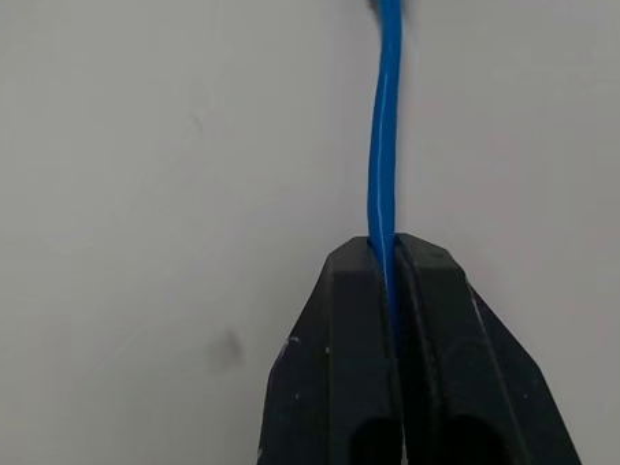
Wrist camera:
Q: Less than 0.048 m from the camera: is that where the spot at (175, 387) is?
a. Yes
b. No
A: b
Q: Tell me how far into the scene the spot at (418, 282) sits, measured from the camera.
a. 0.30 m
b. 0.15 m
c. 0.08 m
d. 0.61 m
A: c
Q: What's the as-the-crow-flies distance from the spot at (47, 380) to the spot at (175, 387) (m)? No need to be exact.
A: 0.02 m
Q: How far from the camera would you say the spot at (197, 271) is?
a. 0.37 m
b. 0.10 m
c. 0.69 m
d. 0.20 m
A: b
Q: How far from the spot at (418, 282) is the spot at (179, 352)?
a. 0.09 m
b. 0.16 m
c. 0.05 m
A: c
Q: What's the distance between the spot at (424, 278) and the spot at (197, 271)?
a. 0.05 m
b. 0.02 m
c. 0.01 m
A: a
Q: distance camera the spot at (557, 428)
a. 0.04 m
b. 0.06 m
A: b
